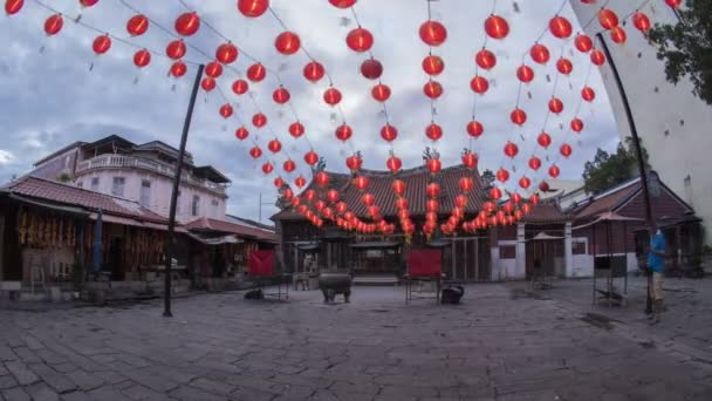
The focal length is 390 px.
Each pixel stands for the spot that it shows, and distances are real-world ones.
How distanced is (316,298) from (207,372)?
9665mm

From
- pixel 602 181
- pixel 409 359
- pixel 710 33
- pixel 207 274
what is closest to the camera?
pixel 409 359

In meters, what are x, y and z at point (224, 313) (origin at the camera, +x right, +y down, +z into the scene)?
(-3.22, 2.76, 9.59)

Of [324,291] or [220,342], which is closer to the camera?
[220,342]

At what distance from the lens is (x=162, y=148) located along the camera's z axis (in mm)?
30672

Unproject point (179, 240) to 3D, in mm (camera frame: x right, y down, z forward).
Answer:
(-8416, 1929, 18719)

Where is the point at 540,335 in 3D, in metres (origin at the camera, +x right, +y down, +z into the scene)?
(2.93, 2.15, 6.22)

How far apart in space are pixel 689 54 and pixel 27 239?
18086 millimetres

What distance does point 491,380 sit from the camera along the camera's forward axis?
410 cm

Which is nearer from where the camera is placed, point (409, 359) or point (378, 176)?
point (409, 359)

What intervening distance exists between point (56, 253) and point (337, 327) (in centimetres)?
1004

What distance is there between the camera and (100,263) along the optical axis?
12.1 m

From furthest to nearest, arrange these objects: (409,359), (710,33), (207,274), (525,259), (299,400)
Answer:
(525,259) > (207,274) > (710,33) > (409,359) > (299,400)

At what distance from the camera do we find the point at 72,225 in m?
12.1

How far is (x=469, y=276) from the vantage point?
23.7 metres

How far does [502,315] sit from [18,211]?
42.5ft

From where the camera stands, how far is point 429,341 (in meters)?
5.98

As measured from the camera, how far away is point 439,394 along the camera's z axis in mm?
3719

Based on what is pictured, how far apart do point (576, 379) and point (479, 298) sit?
9420 mm

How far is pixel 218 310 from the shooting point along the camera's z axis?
1033cm

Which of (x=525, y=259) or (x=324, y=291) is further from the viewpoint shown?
(x=525, y=259)

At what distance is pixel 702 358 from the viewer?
4.51 meters

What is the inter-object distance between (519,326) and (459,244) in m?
17.2
